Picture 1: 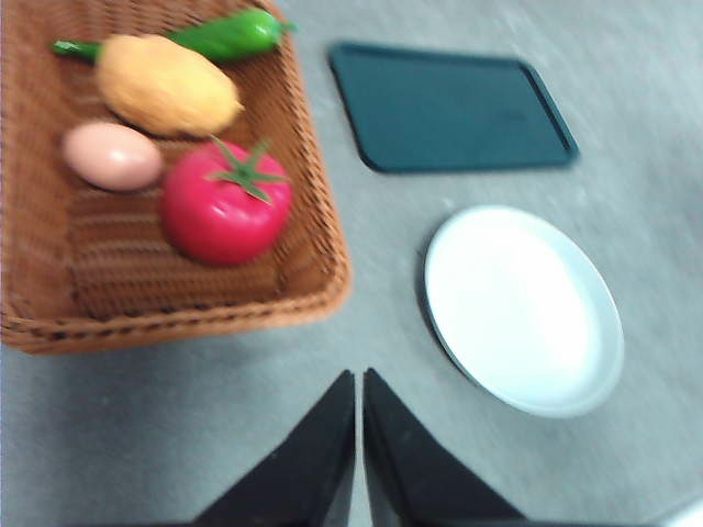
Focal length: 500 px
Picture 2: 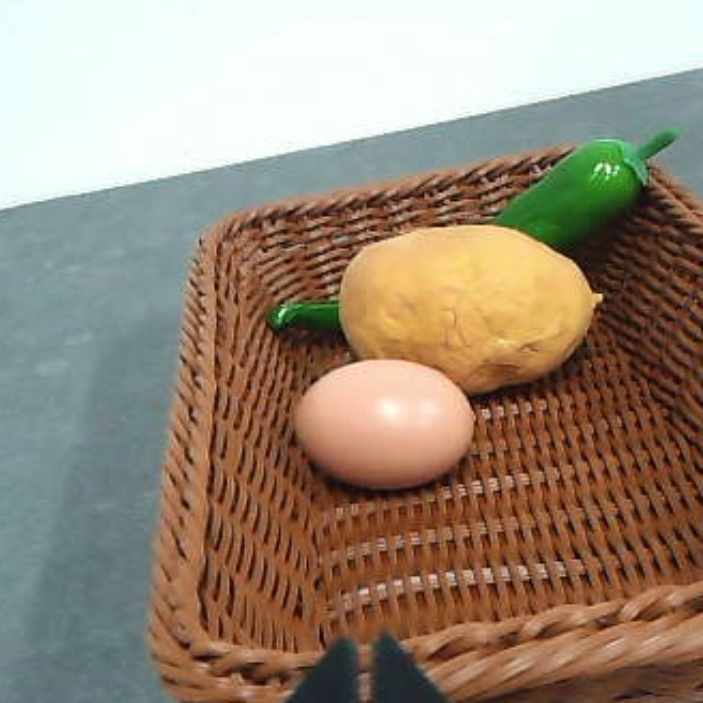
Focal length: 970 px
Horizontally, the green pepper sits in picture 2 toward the right.
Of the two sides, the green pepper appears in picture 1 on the left.
